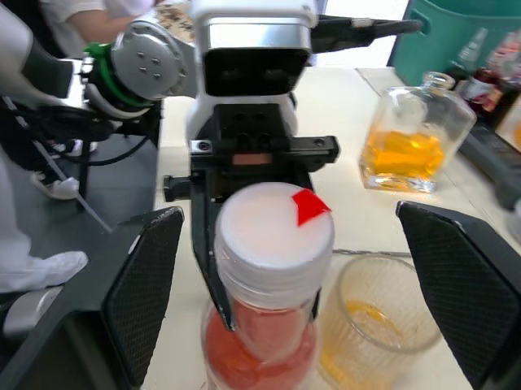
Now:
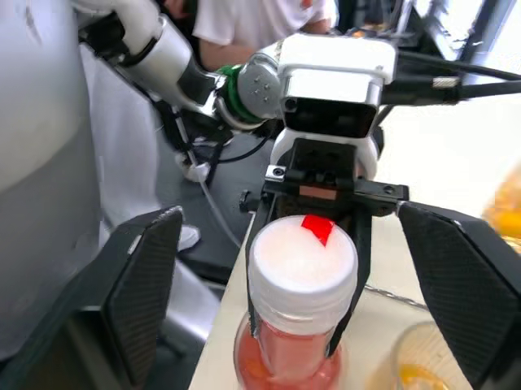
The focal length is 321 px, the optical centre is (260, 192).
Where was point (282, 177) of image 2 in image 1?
[210, 150]
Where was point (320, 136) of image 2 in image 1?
[237, 101]
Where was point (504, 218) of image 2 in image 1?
[377, 159]
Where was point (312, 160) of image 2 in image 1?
[235, 127]
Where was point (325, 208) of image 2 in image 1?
[258, 175]
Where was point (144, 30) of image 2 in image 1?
out of view
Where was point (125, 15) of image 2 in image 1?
out of view
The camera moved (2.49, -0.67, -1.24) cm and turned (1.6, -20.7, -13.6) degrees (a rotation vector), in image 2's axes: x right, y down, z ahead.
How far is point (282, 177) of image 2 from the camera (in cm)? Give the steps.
Same point in image 1: (210, 150)
Lens distortion: small
Corrected for the turn = (210, 150) rotated by (-1.6, 20.7, 13.6) degrees = (337, 162)
Disparity in x = 337 - 282 = 55 px
Pixels from centre = 337 - 260 = 77 px
Depth = (focal length * move right - pixels from centre * move ahead) / disparity = (321 * 2.49 - 77 * (-1.24)) / 55 = (799.29 - (-95.48)) / 55 = 894.77 / 55 = 16.3 cm
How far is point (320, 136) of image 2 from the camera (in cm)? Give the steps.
Same point in image 1: (237, 101)
Lens distortion: small
Corrected for the turn = (237, 101) rotated by (-1.6, 20.7, 13.6) degrees = (377, 117)
Disparity in x = 377 - 320 = 57 px
Pixels from centre = 377 - 260 = 117 px
Depth = (focal length * move right - pixels from centre * move ahead) / disparity = (321 * 2.49 - 117 * (-1.24)) / 57 = (799.29 - (-145.08)) / 57 = 944.37 / 57 = 16.6 cm
